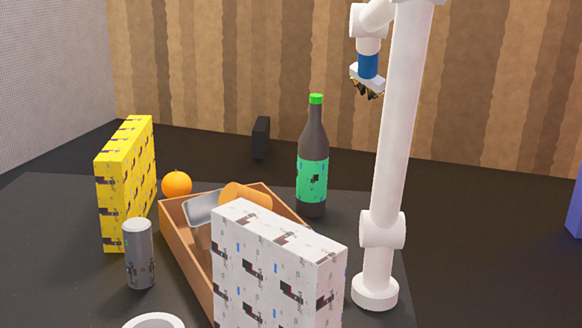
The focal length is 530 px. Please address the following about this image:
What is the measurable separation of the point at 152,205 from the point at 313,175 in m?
0.421

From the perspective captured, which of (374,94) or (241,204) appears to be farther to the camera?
(374,94)

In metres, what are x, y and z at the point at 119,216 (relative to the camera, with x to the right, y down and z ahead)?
(-0.359, 0.109, 1.100)

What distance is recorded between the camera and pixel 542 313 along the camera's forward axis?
2.475m

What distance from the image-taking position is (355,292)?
38.84 inches

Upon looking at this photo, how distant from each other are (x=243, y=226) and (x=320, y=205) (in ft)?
2.131

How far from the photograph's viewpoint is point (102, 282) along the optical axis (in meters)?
1.034

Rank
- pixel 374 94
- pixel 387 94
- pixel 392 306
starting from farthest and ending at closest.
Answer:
pixel 374 94, pixel 392 306, pixel 387 94

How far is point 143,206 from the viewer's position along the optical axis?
126.0 centimetres

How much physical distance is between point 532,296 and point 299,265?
236.4 cm

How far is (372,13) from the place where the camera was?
36.65 inches

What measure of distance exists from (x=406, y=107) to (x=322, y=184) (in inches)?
20.21

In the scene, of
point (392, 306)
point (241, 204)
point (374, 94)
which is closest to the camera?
point (241, 204)

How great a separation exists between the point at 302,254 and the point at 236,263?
12.5 centimetres

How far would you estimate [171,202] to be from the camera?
1.214 meters

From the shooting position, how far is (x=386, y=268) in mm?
963

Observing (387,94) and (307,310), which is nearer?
(307,310)

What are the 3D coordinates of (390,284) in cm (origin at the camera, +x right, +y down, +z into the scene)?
(18.9, 22.8, 99.8)

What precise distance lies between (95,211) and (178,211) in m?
0.232

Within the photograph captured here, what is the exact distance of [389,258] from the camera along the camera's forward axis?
0.957 metres

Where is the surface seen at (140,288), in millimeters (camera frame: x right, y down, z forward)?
(-289, 239, 1010)

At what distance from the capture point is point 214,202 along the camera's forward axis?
3.832 feet
